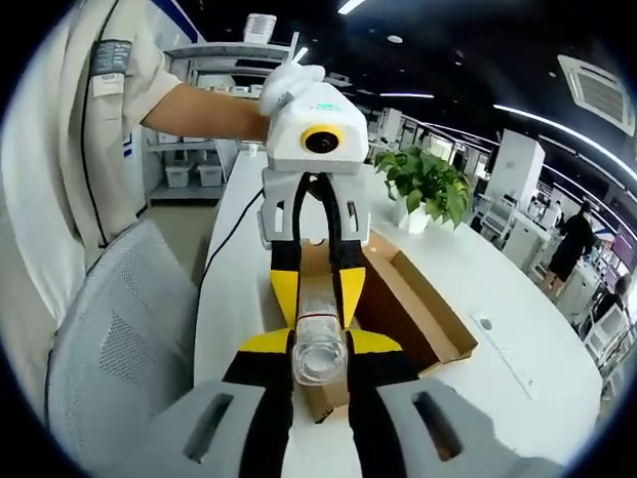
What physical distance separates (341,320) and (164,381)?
0.26 meters

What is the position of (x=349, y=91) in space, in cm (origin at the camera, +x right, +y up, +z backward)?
(92.6, 448.2, -543.6)

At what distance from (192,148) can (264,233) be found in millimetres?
2335

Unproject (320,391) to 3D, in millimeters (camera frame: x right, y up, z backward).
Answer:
(2, -155, -181)

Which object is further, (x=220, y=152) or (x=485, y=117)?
(x=485, y=117)

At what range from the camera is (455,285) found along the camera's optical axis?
0.50 metres

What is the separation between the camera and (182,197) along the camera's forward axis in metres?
2.00

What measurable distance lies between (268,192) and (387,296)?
0.25 metres

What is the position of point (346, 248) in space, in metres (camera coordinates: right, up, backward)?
(0.021, -0.008, -0.166)

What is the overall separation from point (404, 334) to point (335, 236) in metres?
0.21

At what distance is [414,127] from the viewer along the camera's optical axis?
519.3cm

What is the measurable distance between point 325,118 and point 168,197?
2514mm

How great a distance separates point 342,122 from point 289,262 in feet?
0.34

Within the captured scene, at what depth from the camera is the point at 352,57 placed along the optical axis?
3.32m

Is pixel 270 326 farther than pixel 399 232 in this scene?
No

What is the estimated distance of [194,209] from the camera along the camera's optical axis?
2.11 meters

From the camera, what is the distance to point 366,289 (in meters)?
0.37

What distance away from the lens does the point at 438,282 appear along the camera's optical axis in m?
0.50

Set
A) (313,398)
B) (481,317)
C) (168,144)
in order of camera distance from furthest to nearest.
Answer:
1. (168,144)
2. (481,317)
3. (313,398)

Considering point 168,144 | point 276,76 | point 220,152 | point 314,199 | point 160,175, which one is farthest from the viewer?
point 160,175

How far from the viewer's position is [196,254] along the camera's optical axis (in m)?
1.52

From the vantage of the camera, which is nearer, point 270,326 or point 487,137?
point 270,326

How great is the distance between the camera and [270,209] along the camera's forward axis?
165 mm
